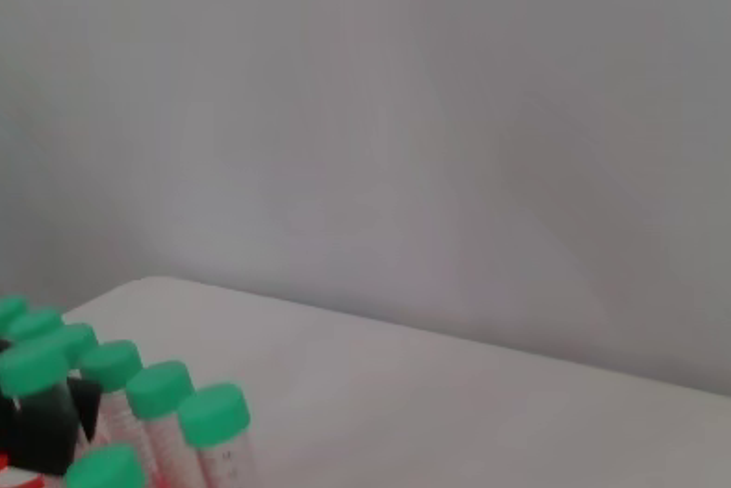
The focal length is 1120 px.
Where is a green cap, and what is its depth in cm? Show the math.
Position in the image: (212, 418)
Opposite edges: (180, 426), (245, 404)
Span in pixels = √((245 - 180)² + (426 - 404)²) = 69 px
True span ≈ 2.0 cm
Distance from the camera = focal length · true span / span in pixels = 1120 · 2.0 / 69 = 32.5 cm
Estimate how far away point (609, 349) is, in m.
0.554
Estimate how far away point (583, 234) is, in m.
0.538
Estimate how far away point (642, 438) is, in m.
0.490
